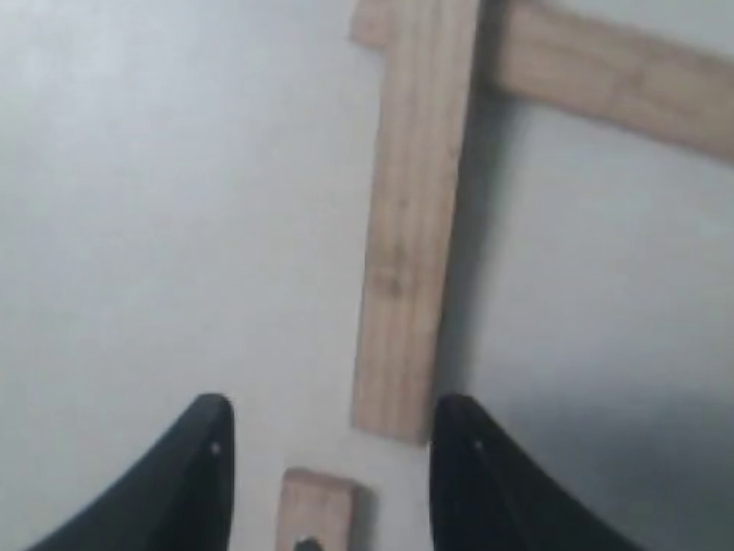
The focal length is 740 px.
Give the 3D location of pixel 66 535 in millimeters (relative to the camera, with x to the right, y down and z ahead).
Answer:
(-31, 26, 76)

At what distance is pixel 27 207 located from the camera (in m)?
0.186

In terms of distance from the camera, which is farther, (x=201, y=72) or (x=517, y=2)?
(x=201, y=72)

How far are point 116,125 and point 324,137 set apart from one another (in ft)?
0.174

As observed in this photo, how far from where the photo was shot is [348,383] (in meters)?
0.171

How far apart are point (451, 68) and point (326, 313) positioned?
62mm

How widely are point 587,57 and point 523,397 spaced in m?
0.070

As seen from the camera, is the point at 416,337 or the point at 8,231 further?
the point at 8,231

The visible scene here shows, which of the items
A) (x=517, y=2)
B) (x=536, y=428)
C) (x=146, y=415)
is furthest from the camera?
(x=146, y=415)

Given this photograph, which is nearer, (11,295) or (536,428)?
(536,428)

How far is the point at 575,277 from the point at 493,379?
0.028m

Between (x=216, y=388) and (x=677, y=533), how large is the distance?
0.106 m

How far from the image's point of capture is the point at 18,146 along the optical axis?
184 millimetres

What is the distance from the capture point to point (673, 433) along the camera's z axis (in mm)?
154

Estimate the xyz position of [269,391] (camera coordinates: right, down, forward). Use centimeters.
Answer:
(-2.3, 2.8, 17.7)

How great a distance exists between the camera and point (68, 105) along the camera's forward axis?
0.178 meters

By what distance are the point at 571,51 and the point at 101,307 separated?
0.125m

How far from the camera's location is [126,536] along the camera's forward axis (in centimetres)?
7.5

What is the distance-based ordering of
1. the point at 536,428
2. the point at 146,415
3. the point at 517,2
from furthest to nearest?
the point at 146,415 > the point at 536,428 > the point at 517,2

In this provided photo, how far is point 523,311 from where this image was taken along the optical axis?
0.157 m

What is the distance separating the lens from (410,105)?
0.461 feet

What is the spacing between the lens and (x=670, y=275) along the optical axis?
14.8cm

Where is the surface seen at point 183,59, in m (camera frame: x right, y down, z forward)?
(-0.042, -0.050, 0.168)
